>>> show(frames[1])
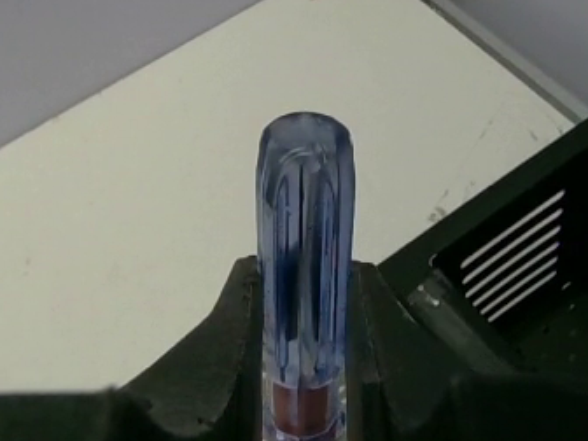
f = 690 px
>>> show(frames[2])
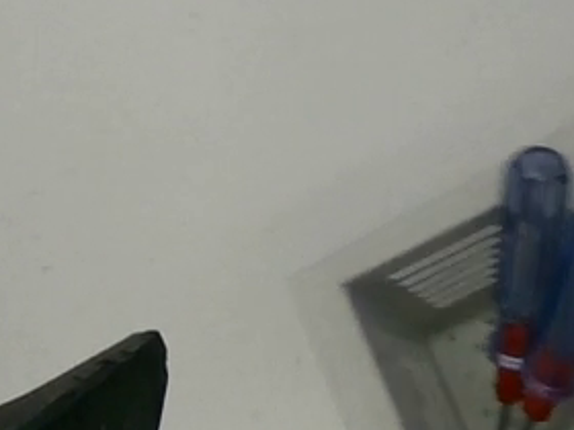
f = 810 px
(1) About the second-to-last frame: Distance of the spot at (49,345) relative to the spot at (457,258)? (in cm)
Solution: In the real scene, the spot at (457,258) and the spot at (49,345) are separated by 26.7 centimeters, point to point.
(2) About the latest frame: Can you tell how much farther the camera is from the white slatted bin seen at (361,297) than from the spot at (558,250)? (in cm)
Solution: The extra depth of the white slatted bin seen at (361,297) over the spot at (558,250) is 4.9 centimeters.
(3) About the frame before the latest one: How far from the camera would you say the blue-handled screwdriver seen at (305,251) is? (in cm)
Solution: The z-distance from the camera to the blue-handled screwdriver seen at (305,251) is 13.3 centimeters.
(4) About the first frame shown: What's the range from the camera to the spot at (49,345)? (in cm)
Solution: The depth at the spot at (49,345) is 40.9 centimeters.
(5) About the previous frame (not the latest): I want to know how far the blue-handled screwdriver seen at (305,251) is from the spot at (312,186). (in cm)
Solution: The direct distance between the blue-handled screwdriver seen at (305,251) and the spot at (312,186) works out to 1.3 centimeters.
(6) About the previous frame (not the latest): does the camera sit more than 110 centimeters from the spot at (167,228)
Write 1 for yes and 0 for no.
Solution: 0
